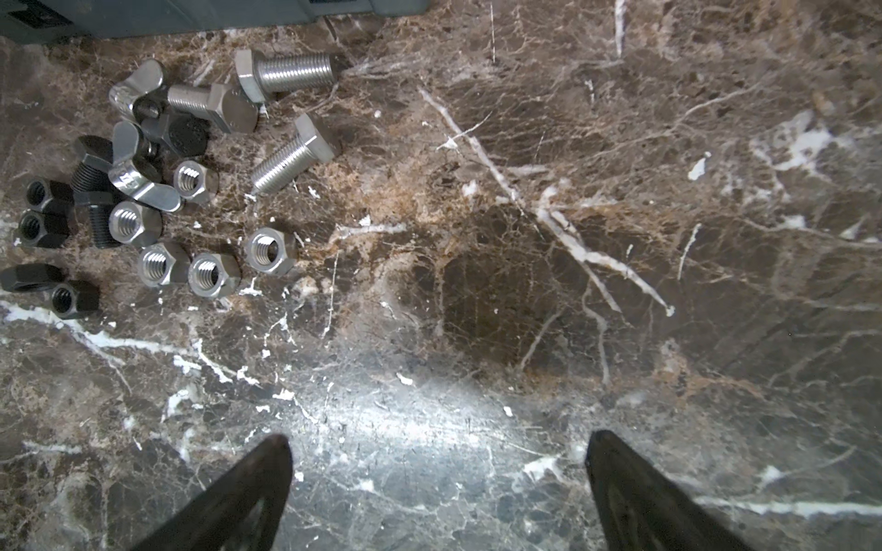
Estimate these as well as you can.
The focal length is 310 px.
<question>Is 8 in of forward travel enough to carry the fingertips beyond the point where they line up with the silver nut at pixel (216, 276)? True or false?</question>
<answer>true</answer>
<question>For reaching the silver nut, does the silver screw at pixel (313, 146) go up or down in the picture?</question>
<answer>down</answer>
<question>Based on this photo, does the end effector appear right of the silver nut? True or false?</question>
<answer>true</answer>
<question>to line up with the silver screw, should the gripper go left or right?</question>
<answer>left</answer>
